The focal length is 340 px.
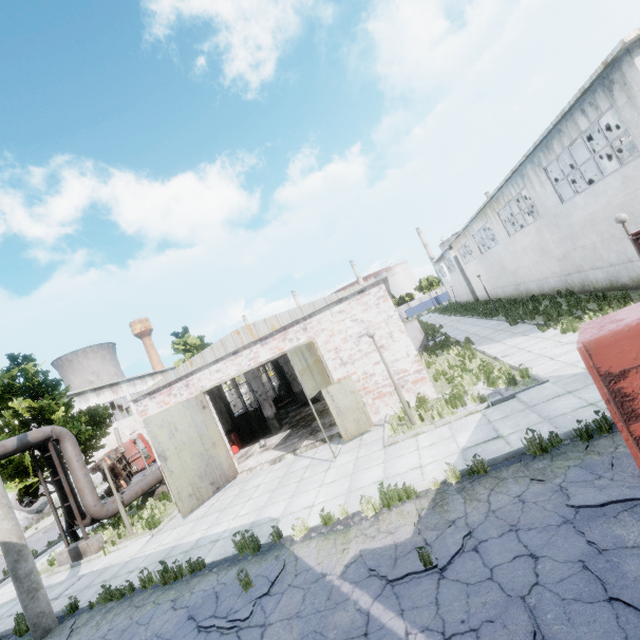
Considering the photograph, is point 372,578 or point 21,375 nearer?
point 372,578

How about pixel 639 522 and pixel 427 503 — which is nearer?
pixel 639 522

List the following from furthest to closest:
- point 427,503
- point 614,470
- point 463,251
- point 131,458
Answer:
point 463,251, point 131,458, point 427,503, point 614,470

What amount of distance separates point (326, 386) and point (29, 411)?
1344 cm

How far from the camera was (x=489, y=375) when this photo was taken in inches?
461

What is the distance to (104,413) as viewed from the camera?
17213 millimetres

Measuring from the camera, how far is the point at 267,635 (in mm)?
5300

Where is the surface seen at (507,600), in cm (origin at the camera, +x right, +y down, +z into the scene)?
(225, 337, 408)

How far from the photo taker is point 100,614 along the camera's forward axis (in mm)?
8444

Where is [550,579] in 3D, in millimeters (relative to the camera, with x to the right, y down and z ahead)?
(2777, 3120, 4082)

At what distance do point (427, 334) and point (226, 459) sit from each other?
77.2ft

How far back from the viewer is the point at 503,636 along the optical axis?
3684 mm

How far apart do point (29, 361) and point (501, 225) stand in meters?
30.1

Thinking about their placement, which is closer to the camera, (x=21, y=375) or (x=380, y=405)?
(x=380, y=405)

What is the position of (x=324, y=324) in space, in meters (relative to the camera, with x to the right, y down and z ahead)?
(0.20, 0.20, 13.76)

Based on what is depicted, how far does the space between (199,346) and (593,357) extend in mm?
30233

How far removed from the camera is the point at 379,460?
9.65m

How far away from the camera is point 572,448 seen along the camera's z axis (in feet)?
20.2

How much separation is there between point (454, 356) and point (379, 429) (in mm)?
8236

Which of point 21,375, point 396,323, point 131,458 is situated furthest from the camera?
point 131,458

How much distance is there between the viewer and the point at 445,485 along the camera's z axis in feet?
23.0

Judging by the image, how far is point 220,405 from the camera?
21018 millimetres

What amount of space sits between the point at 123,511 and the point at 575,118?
2408cm
